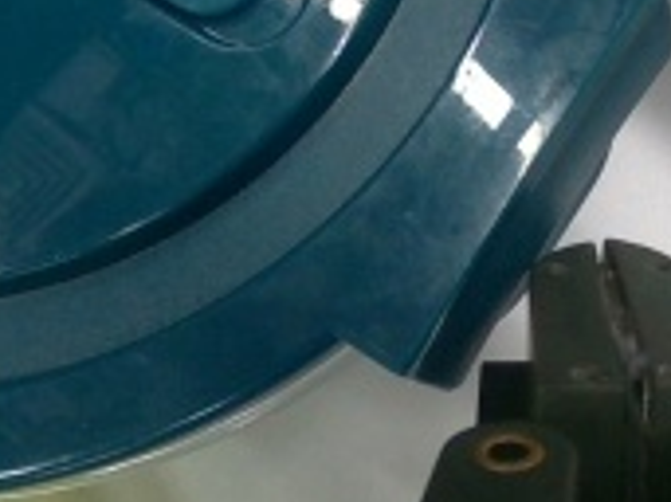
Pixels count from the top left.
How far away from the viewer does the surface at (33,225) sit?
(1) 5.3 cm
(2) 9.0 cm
2
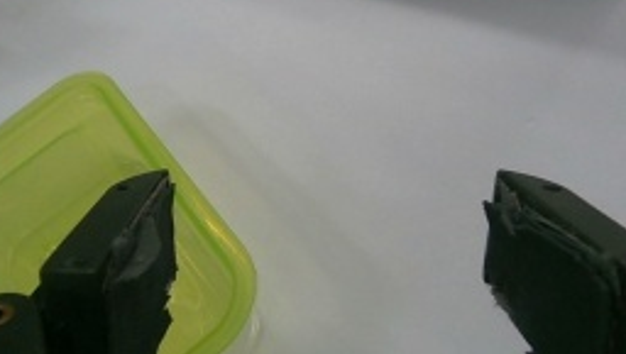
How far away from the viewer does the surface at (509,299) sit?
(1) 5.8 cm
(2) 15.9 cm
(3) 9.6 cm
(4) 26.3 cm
3
